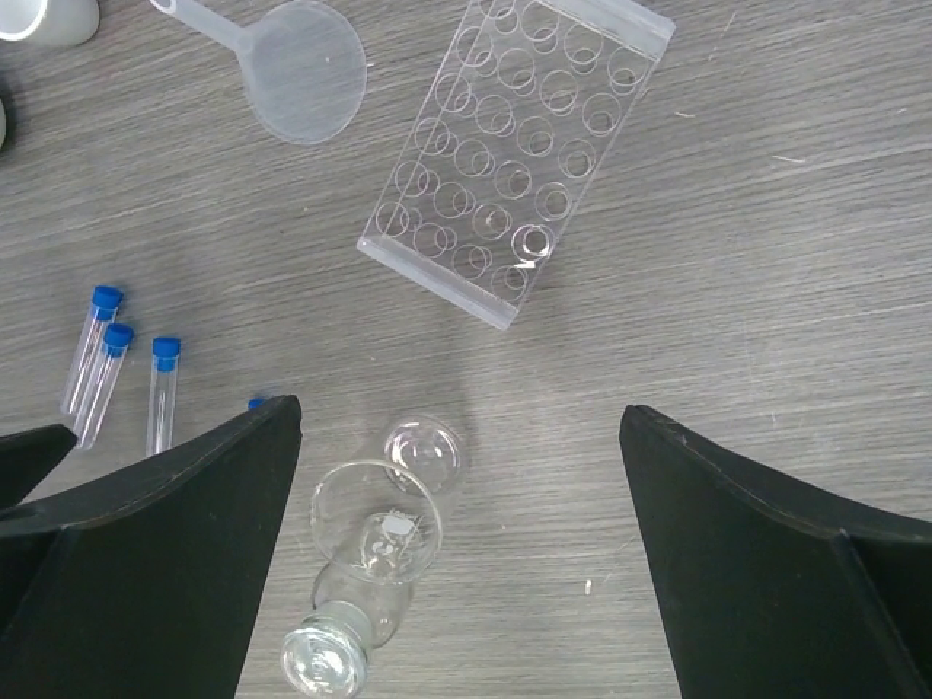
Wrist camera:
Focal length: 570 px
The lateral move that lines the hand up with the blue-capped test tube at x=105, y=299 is 195 mm to the left.
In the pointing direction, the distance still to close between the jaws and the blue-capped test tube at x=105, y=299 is 135 mm.
